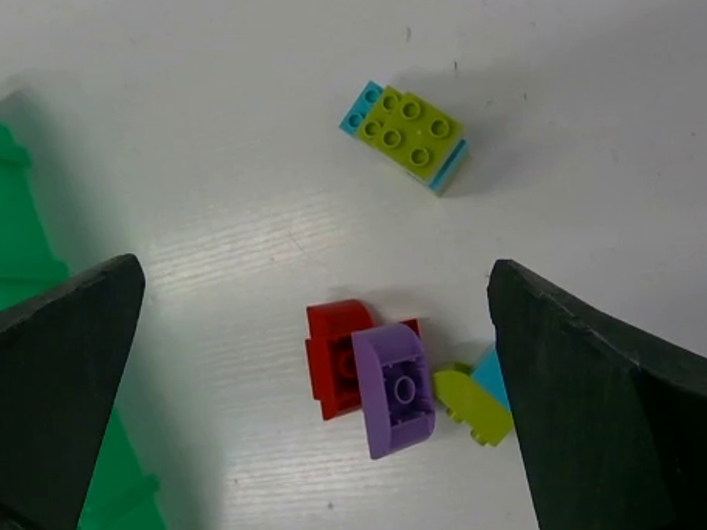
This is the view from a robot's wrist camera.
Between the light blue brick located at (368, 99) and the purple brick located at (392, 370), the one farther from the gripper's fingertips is the light blue brick.
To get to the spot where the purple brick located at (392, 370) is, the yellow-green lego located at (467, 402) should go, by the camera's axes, 0.039 m left, 0.018 m up and 0.004 m back.
